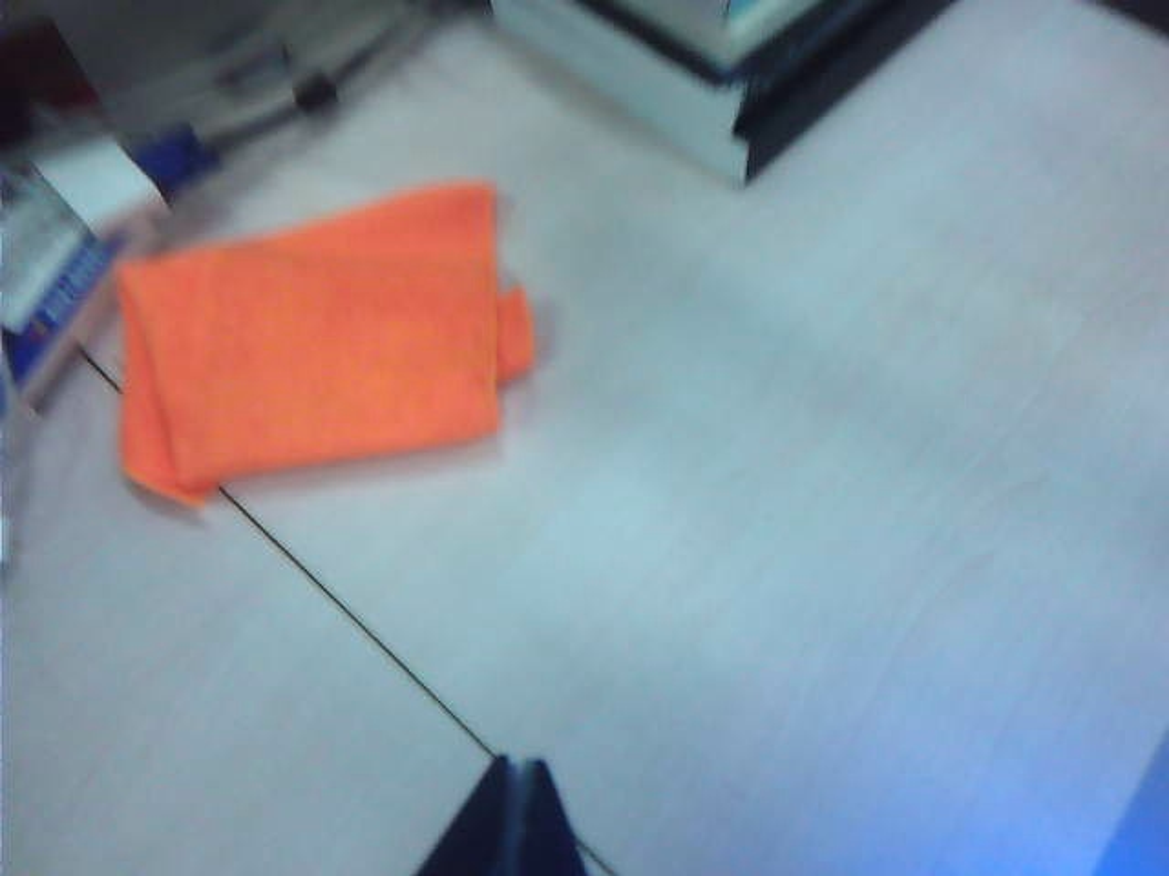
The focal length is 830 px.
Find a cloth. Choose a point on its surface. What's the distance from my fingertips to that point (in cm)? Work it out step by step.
Where the fingertips would meet: at (519, 772), depth ≈ 9.5 cm
Cloth: at (358, 333), depth ≈ 41.3 cm
Forward = object depth − fingertip depth = 41.3 − 9.5 = 31.8 cm
Right of the fingertips ≈ -11.1 cm
Down from the fingertips ≈ -9.1 cm
Distance = √(forward² + right² + down²) = √(31.8² + (-11.1)² + (-9.1)²) = 34.9 cm
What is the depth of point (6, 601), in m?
0.36
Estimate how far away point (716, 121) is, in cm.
47.1
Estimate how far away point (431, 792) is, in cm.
33.6
